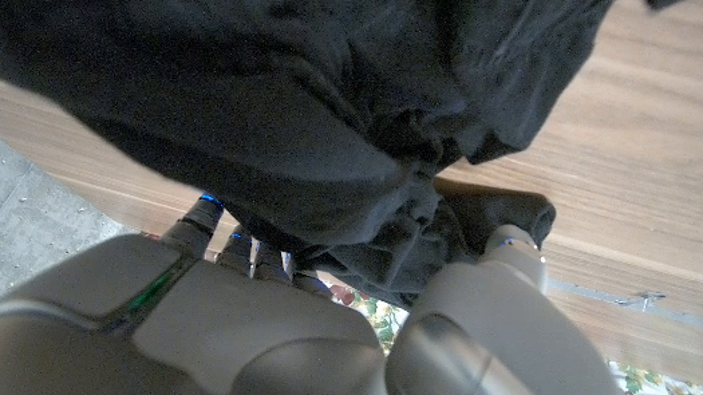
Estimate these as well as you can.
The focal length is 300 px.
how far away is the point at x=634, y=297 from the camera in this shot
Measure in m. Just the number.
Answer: 0.29
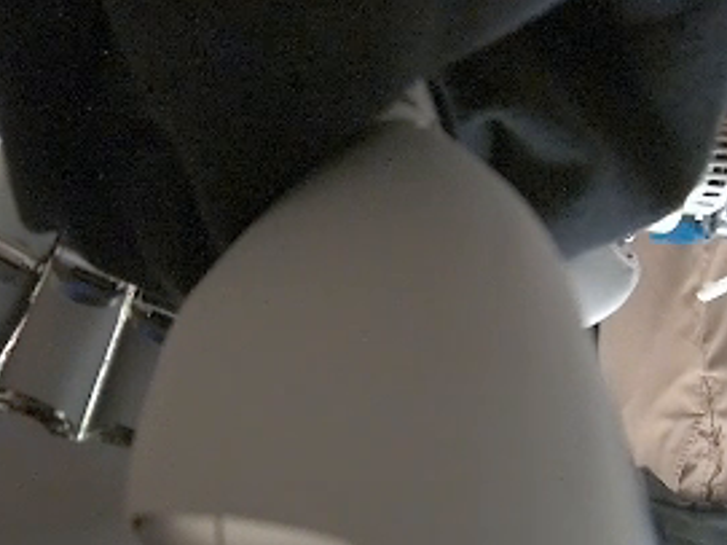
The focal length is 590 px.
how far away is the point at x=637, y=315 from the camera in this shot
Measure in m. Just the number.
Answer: 1.13
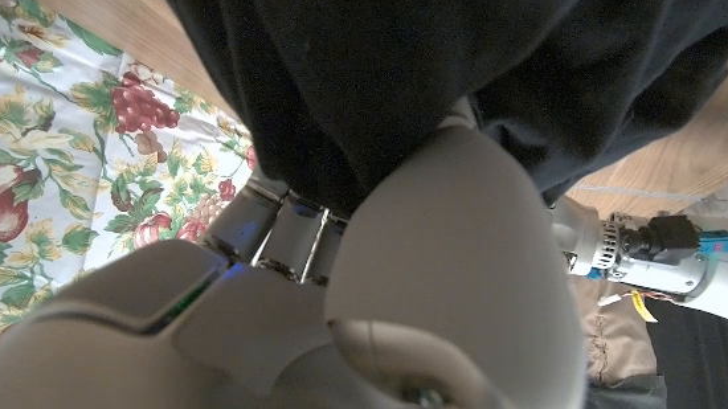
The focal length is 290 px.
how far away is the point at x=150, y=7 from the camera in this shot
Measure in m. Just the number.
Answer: 0.31
